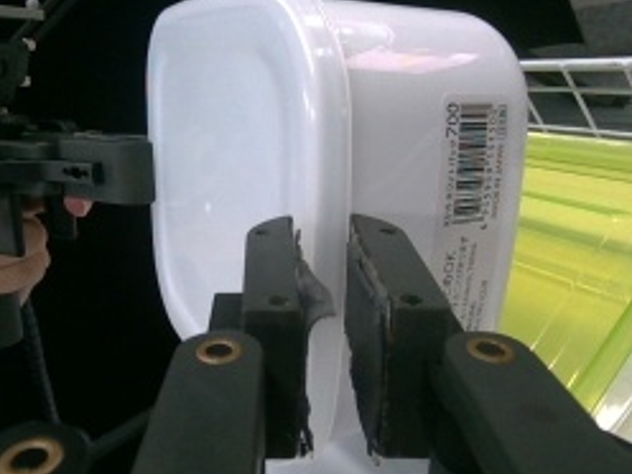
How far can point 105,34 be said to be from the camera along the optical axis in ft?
3.408

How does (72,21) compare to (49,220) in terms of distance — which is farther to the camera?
(72,21)

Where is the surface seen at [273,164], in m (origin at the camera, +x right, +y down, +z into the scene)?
(-0.011, -0.018, 0.137)

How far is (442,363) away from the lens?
0.241ft

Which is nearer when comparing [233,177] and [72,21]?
[233,177]

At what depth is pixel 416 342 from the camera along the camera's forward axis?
0.077 meters

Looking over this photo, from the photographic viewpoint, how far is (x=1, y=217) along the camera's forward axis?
22.0 centimetres

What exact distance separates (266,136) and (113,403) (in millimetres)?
1337

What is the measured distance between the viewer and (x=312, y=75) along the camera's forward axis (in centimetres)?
10.6

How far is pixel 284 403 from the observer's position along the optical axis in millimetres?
76

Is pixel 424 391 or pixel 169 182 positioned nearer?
pixel 424 391

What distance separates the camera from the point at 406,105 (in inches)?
4.91

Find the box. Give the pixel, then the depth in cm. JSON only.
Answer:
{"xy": [245, 143], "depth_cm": 15.4}

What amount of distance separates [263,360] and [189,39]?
136mm

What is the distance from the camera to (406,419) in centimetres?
8.1

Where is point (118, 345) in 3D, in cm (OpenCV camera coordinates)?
(-46.7, 25.5, 127.6)

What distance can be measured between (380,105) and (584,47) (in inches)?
65.29
